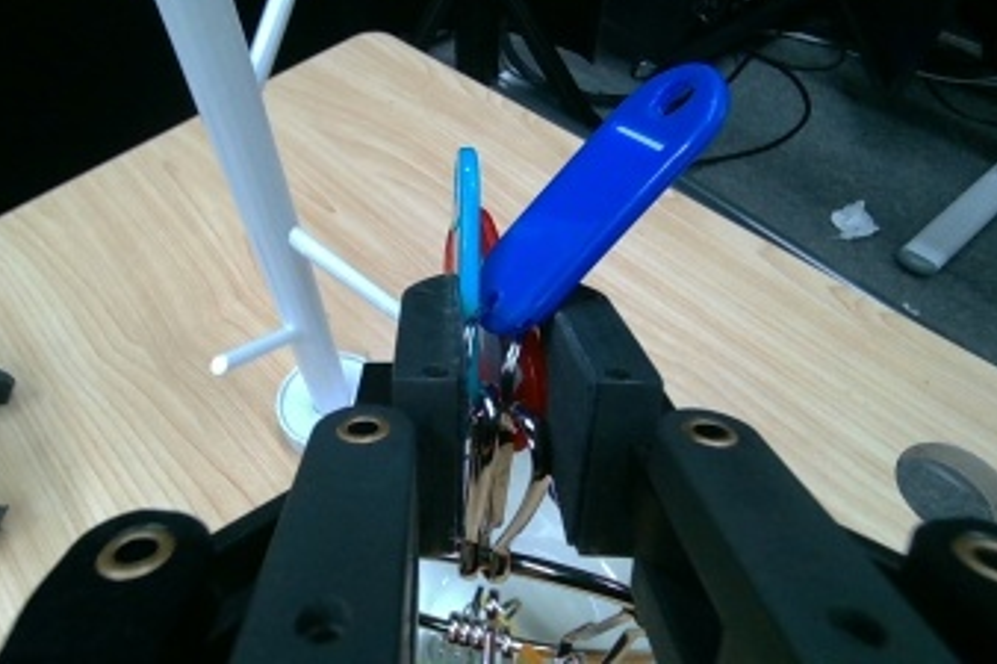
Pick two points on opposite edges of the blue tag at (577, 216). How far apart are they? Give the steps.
Physical size ~ 4.7 cm
Opposite edges: (481, 318), (715, 72)
Size in the image = sqrt((715 - 481)**2 + (318 - 72)**2) = 340 px
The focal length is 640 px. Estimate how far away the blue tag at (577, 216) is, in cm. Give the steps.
Distance = focal length * physical size / size in the image = 640 * 4.7 / 340 = 8.8 cm
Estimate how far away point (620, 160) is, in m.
0.091
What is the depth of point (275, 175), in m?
0.215
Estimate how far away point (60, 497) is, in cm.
32.6
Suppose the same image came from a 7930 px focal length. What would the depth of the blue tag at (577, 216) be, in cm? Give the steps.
Distance = focal length * physical size / size in the image = 7930 * 4.7 / 340 = 109.6 cm
